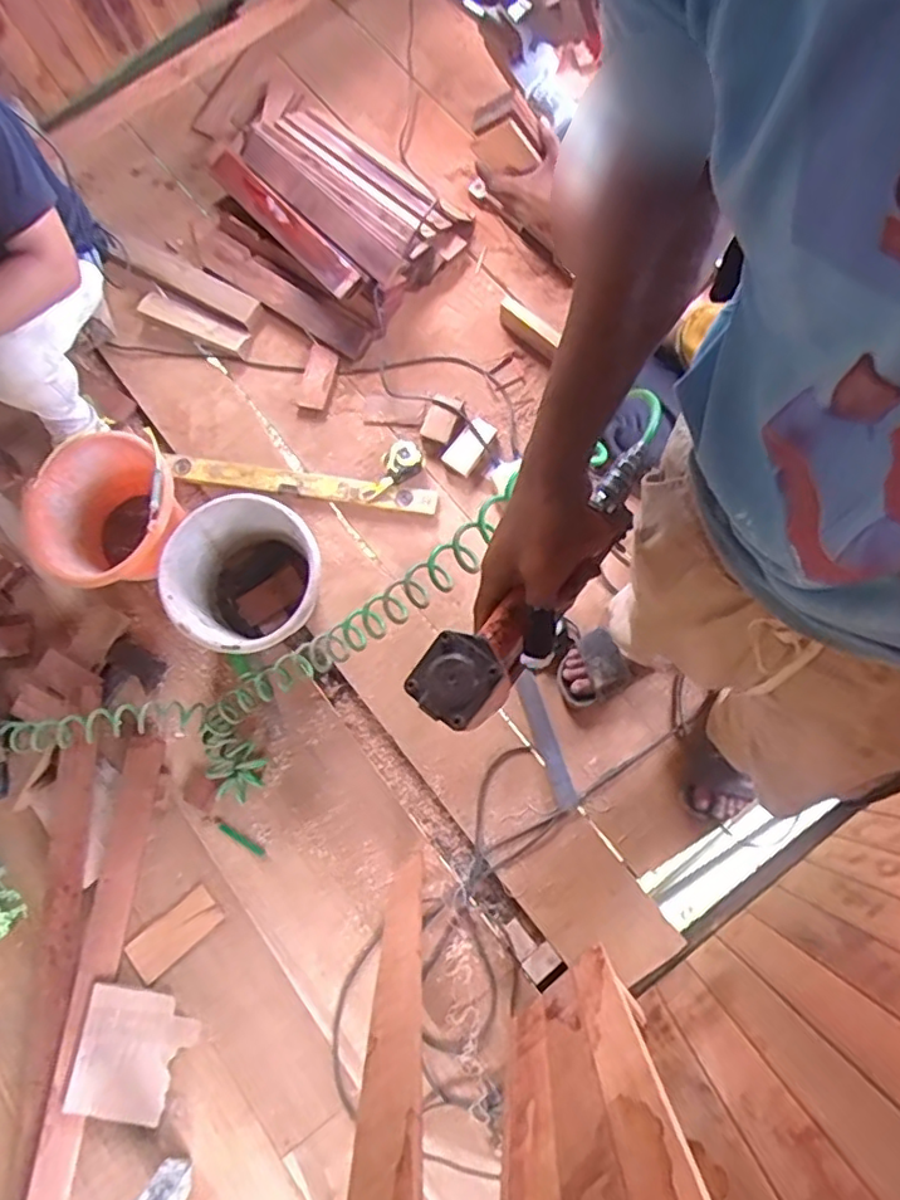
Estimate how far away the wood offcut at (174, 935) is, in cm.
128.4
